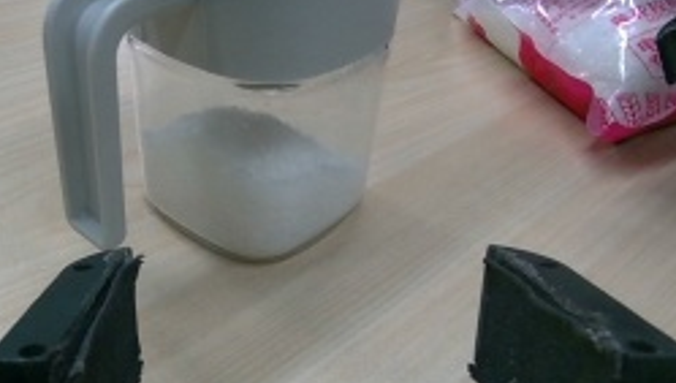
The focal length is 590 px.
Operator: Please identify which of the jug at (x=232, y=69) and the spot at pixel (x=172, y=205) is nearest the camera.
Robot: jug at (x=232, y=69)
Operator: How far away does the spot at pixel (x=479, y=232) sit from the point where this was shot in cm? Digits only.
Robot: 22.5
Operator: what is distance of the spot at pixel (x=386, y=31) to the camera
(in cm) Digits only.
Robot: 18.1
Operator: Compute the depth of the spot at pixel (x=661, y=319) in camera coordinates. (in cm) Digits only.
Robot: 20.1
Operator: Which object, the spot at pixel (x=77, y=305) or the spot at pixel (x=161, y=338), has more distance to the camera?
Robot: spot at pixel (x=161, y=338)
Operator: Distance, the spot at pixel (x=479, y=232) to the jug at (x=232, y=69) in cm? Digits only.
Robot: 11.6
